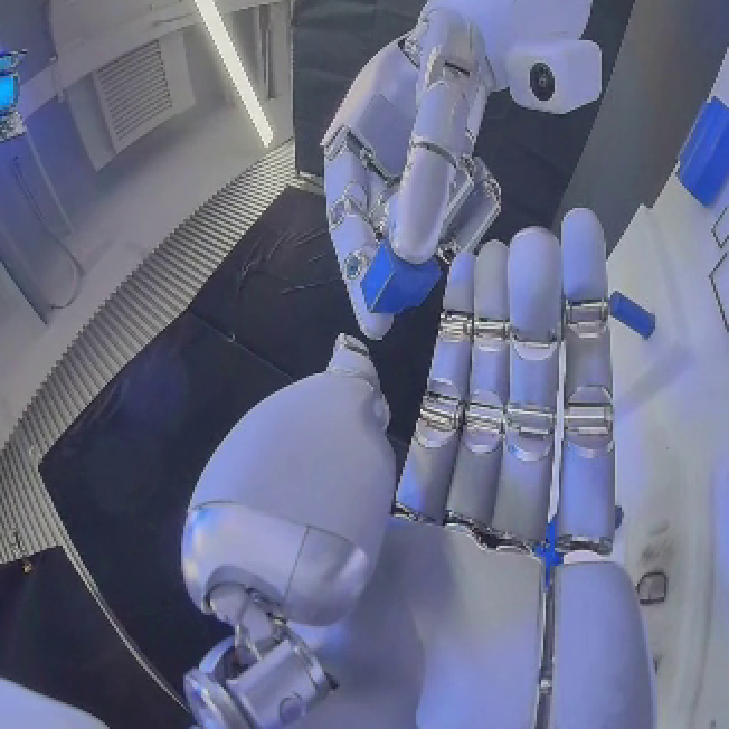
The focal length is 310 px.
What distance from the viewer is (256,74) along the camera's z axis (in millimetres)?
1961

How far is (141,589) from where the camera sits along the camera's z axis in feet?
2.040

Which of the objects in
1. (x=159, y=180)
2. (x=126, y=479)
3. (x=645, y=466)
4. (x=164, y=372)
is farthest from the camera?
(x=159, y=180)

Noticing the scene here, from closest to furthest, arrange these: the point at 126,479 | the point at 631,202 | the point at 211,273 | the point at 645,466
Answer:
1. the point at 645,466
2. the point at 631,202
3. the point at 126,479
4. the point at 211,273

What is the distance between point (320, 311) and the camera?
105.7 cm

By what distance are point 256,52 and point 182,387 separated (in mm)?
2311

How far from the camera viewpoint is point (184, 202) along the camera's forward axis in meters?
1.555

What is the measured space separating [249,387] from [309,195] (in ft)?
2.898

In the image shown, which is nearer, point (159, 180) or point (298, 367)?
point (298, 367)

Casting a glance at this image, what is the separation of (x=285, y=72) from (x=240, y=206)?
54.42 inches

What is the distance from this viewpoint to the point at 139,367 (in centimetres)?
97.5

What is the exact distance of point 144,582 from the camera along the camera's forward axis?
24.91 inches

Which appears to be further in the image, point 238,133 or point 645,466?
point 238,133

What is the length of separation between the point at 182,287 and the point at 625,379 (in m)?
1.474

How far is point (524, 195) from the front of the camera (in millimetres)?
1002

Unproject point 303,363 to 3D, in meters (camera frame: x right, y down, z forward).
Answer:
(-0.197, -0.002, 0.964)

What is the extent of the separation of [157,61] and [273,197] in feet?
4.126

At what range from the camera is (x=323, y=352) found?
97.3cm

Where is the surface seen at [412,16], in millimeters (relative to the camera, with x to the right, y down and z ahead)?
(142, -901, 721)

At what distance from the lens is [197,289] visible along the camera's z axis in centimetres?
118.7

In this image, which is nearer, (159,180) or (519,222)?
(519,222)

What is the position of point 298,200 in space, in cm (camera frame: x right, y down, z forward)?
(-33.4, -64.9, 140.0)

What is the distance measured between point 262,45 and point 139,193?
4.472 ft
